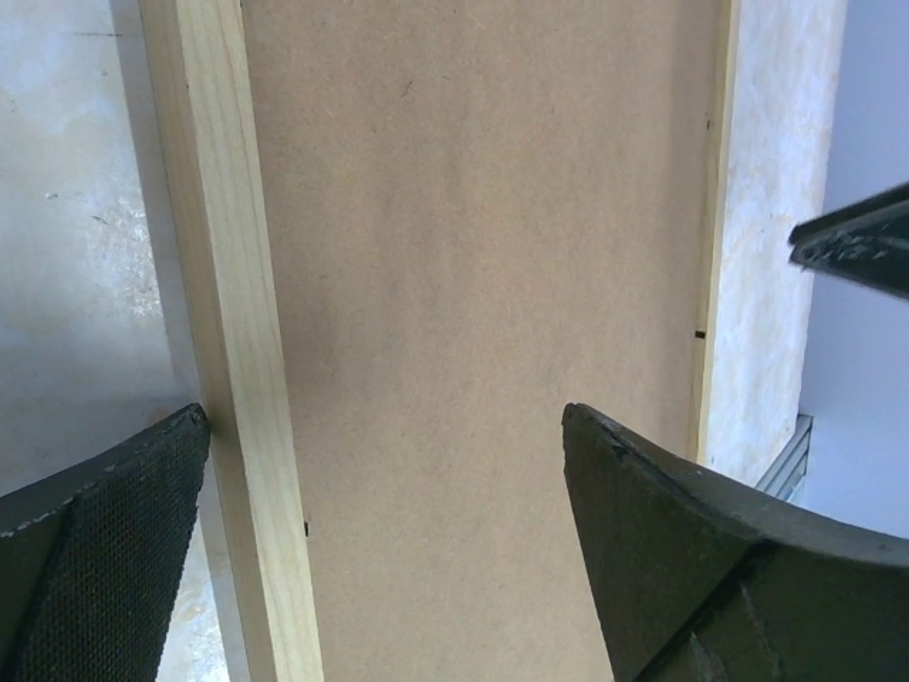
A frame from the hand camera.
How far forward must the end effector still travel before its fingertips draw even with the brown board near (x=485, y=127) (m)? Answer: 0.110 meters in the pointing direction.
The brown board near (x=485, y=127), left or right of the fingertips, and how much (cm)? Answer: For the brown board near (x=485, y=127): 3.4 centimeters right.
